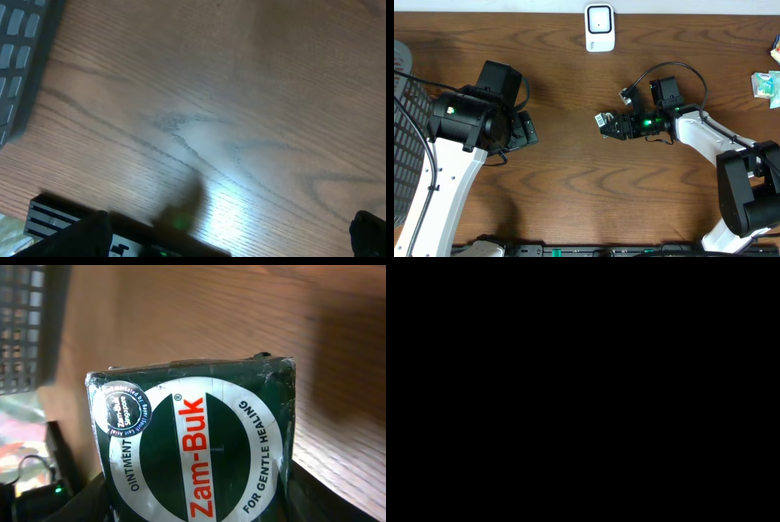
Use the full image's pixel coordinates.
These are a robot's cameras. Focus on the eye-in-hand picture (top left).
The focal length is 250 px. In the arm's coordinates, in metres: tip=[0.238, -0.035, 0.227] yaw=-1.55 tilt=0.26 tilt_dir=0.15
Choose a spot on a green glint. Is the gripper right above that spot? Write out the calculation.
Green glint: at (176, 222)
Where the gripper would land: (233, 127)
Gap right in the picture ≈ -0.082 m
Gap up in the picture ≈ -0.144 m
Picture right, in the arm's axes = (cos(yaw), sin(yaw)) = (cos(-1.55), sin(-1.55)) = (0.021, -1.000)
Picture up, in the arm's axes = (-sin(yaw), cos(yaw)) = (1.000, 0.021)
Move = gap right · picture right + gap up · picture up = -0.082 · (0.021, -1.000) + (-0.144) · (1.000, 0.021) = (-0.146, 0.079) m
Target = tip + move = (0.238, -0.035) + (-0.146, 0.079) = (0.092, 0.044) m
Length of the move = √((-0.146)² + 0.079²) = 0.166 m
Lined up (within 0.02 m)? 0.166 ≥ 0.02, so no
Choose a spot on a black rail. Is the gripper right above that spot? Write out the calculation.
Black rail: at (54, 216)
Where the gripper would land: (233, 127)
Gap right in the picture ≈ -0.255 m
Gap up in the picture ≈ -0.133 m
Picture right, in the arm's axes = (cos(yaw), sin(yaw)) = (cos(-1.55), sin(-1.55)) = (0.021, -1.000)
Picture up, in the arm's axes = (-sin(yaw), cos(yaw)) = (1.000, 0.021)
Move = gap right · picture right + gap up · picture up = -0.255 · (0.021, -1.000) + (-0.133) · (1.000, 0.021) = (-0.138, 0.252) m
Target = tip + move = (0.238, -0.035) + (-0.138, 0.252) = (0.100, 0.217) m
Length of the move = √((-0.138)² + 0.252²) = 0.287 m
Lined up (within 0.02 m)? 0.287 ≥ 0.02, so no
